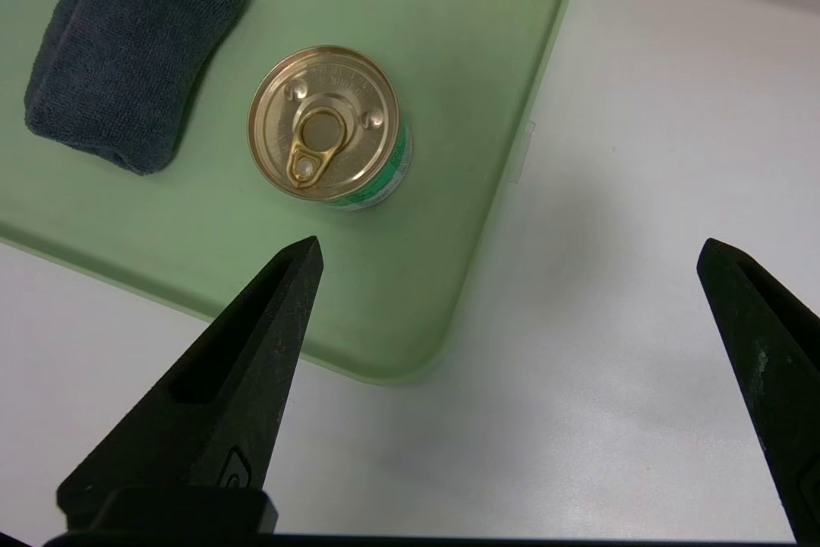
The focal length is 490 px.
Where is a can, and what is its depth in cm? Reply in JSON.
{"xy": [328, 128], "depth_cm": 20.6}
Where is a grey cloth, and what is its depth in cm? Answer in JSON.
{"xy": [125, 48], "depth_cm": 20.7}
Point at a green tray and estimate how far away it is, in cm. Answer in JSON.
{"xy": [173, 232], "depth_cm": 24.8}
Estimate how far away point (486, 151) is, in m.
0.233
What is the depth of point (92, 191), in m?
0.254
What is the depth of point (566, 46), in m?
0.234
